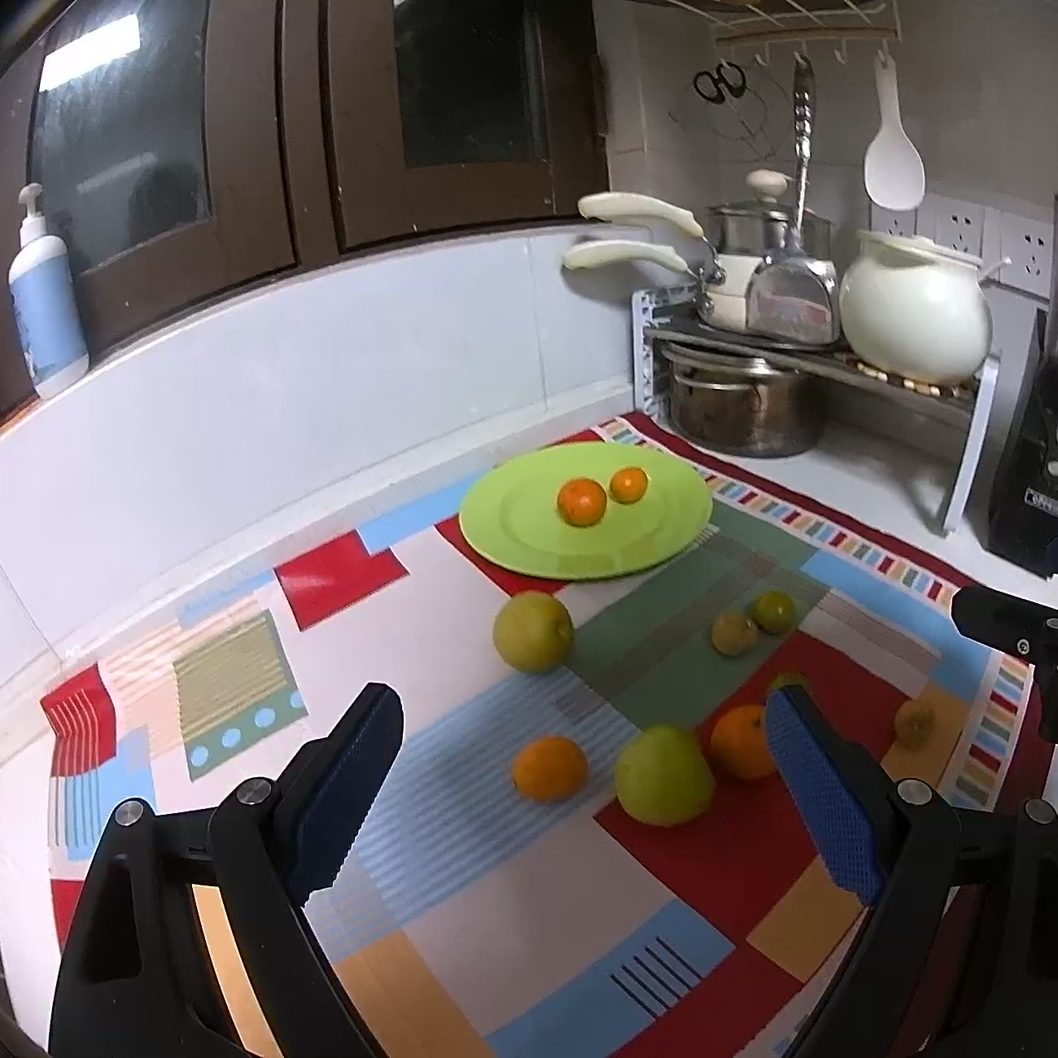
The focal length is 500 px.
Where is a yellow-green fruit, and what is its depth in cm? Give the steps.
Location: (533, 631)
Edges: (491, 632), (574, 632)
Span in pixels = 574 - 491 = 83 px
Physical span: about 4.9 cm
Depth = focal length * physical span / span in pixels = 500 * 4.9 / 83 = 29.5 cm
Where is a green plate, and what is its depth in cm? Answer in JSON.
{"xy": [655, 542], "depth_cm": 39.3}
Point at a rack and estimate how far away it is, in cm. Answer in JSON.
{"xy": [834, 359], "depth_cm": 41.8}
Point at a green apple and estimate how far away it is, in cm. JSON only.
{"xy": [663, 778], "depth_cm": 20.1}
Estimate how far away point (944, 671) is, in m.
0.270
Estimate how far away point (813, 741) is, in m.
0.083
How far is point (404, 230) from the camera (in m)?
0.403
